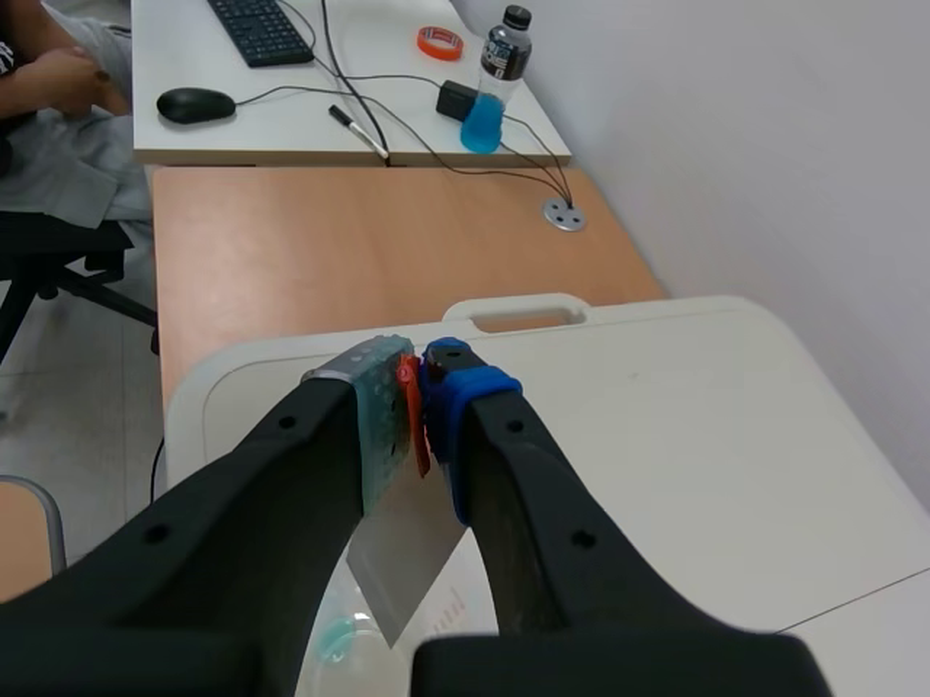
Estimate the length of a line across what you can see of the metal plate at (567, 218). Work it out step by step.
Actual span ~ 7.1 cm
Edge pixels: (544, 205), (584, 225)
Span in the image = sqrt((584 - 544)**2 + (225 - 205)**2) = 45 px
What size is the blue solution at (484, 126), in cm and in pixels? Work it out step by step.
Actual span ~ 8.6 cm
Edge pixels: (473, 149), (498, 99)
Span in the image = sqrt((498 - 473)**2 + (149 - 99)**2) = 56 px
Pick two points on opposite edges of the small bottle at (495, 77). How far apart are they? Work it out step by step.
Actual span ~ 5.9 cm
Edge pixels: (481, 73), (518, 86)
Span in the image = sqrt((518 - 481)**2 + (86 - 73)**2) = 39 px
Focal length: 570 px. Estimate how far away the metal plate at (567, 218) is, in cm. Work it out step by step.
Depth = focal length * actual span / span in the image = 570 * 7.1 / 45 = 89.9 cm
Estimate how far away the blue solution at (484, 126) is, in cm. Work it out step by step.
Depth = focal length * actual span / span in the image = 570 * 8.6 / 56 = 87.5 cm
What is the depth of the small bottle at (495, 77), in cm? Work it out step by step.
Depth = focal length * actual span / span in the image = 570 * 5.9 / 39 = 86.2 cm
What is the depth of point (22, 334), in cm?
129.1
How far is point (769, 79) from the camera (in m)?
0.660
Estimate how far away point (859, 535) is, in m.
0.425
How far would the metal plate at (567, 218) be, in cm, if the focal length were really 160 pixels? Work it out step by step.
Depth = focal length * actual span / span in the image = 160 * 7.1 / 45 = 25.2 cm
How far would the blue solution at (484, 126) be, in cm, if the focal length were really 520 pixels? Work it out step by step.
Depth = focal length * actual span / span in the image = 520 * 8.6 / 56 = 79.9 cm
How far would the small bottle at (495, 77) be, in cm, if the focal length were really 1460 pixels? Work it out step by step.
Depth = focal length * actual span / span in the image = 1460 * 5.9 / 39 = 220.9 cm
